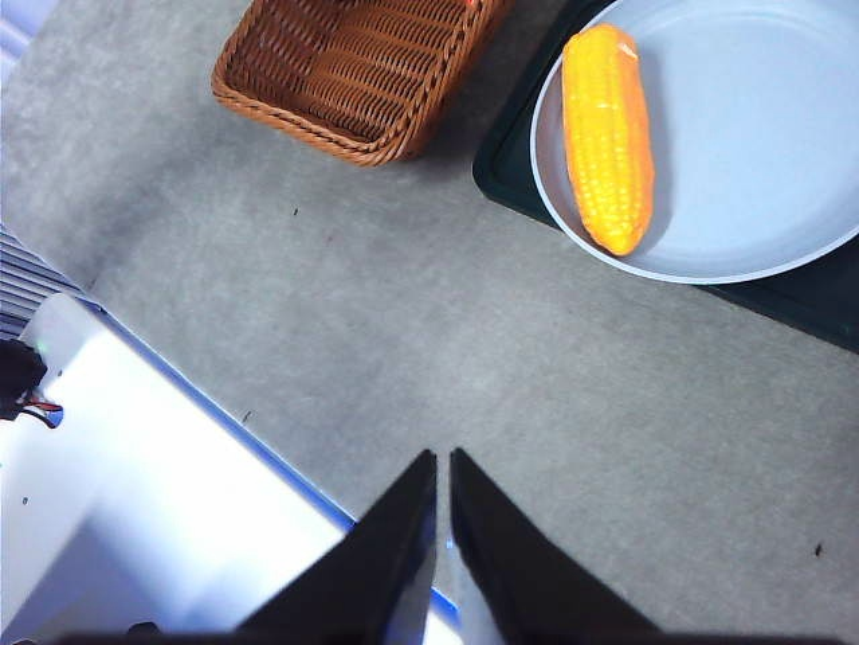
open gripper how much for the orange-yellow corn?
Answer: around 2 inches
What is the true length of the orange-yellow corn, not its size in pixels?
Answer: around 5 inches
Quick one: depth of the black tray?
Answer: around 12 inches
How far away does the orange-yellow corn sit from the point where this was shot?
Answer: around 13 inches
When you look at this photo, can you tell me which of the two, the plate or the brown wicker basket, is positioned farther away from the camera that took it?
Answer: the brown wicker basket
